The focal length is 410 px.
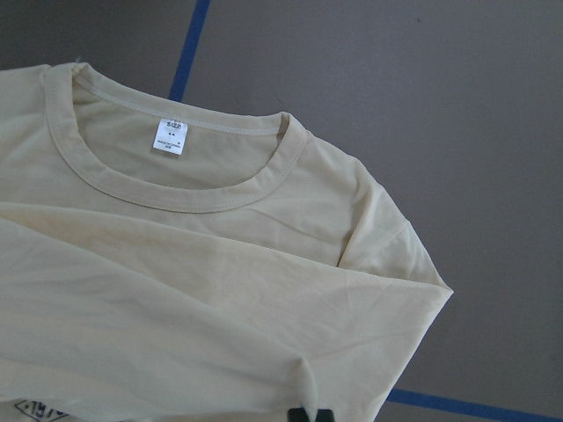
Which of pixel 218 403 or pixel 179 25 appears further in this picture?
pixel 179 25

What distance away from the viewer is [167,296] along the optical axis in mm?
225

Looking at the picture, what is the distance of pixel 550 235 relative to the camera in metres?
0.367

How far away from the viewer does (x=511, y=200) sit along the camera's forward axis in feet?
1.194

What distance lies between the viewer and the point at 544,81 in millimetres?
391

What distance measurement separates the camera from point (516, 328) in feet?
1.138

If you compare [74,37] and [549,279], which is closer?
[74,37]

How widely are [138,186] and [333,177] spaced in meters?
0.150

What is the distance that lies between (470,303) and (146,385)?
0.261 metres

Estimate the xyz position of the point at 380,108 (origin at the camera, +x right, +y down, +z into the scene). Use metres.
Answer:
(0.084, -0.090, 0.350)

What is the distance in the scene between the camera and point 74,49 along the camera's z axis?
0.995ft

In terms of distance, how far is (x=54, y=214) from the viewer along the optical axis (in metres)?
0.283

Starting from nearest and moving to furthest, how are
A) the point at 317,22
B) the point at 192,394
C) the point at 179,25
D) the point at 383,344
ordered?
1. the point at 192,394
2. the point at 383,344
3. the point at 179,25
4. the point at 317,22

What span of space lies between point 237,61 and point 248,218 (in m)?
0.127

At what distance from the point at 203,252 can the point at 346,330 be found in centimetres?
11.9

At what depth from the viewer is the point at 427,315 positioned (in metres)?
0.311

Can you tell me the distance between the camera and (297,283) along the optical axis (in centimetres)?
31.0

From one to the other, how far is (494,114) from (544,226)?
110mm

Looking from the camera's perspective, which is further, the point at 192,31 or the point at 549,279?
the point at 549,279

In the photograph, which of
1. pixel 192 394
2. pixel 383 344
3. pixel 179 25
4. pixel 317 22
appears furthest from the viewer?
pixel 317 22

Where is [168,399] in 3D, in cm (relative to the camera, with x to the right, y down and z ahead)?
(-6.0, 9.8, 21.6)

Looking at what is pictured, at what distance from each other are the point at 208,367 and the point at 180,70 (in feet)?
0.723

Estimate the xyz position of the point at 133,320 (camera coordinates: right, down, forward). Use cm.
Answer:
(-8.1, 5.8, 22.2)
